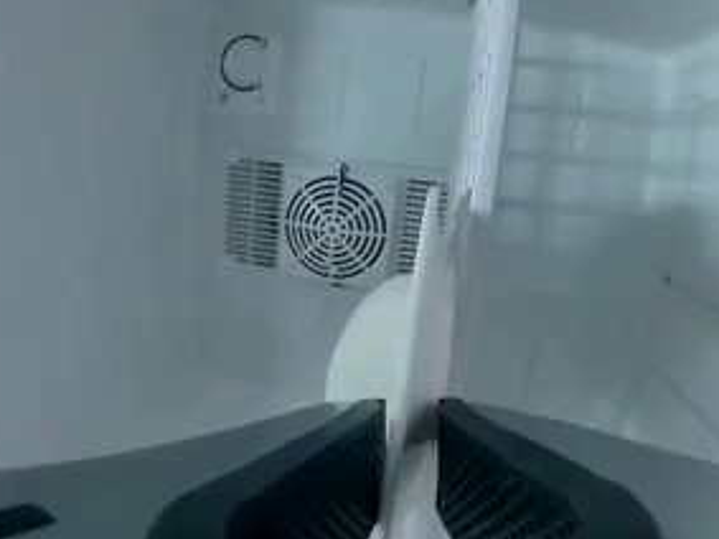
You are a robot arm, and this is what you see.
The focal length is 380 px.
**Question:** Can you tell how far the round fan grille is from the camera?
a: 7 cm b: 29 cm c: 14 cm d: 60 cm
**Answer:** b

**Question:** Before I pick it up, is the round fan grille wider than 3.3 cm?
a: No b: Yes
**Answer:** b

